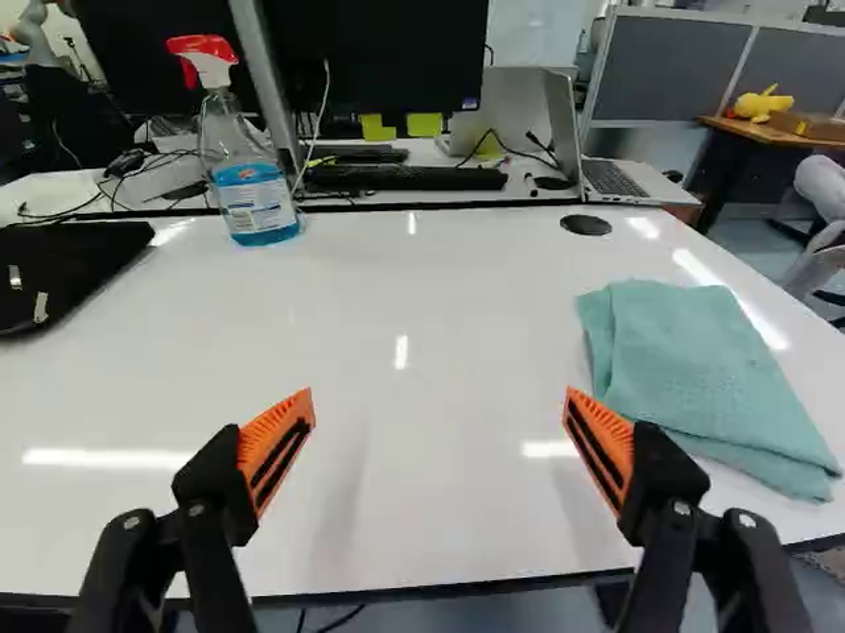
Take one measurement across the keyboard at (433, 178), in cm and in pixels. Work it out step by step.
True size: about 44.2 cm
Edge pixels: (305, 178), (507, 178)
Size in pixels = 507 - 305 = 202 px
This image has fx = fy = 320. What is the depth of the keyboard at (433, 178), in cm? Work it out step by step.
Depth = focal length * true size / size in pixels = 320 * 44.2 / 202 = 70.0 cm
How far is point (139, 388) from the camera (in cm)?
28.6
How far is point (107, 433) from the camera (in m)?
0.250
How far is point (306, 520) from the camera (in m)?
0.204
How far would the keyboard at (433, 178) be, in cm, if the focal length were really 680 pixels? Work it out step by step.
Depth = focal length * true size / size in pixels = 680 * 44.2 / 202 = 148.8 cm
